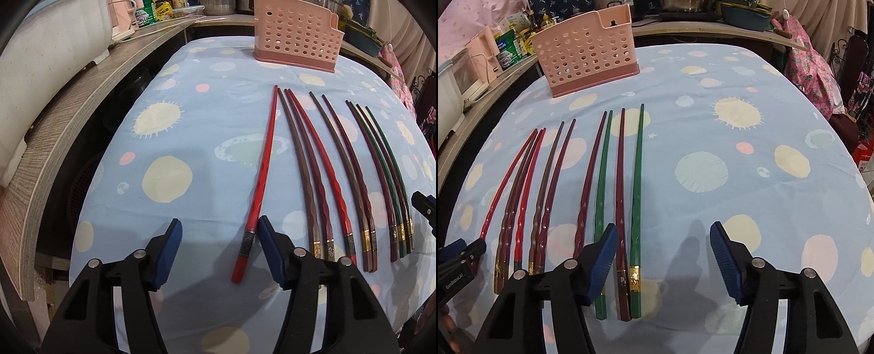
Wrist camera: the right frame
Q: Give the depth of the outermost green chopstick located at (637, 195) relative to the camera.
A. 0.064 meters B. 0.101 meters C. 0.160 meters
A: C
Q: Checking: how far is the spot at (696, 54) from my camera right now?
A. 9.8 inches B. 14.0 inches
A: B
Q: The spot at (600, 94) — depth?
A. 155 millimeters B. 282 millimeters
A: B
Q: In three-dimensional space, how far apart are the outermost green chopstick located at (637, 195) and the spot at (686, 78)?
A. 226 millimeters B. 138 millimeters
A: A
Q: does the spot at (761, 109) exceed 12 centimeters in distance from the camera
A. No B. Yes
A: B
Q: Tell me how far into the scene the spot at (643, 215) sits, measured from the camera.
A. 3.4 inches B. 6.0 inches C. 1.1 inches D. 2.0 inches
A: B
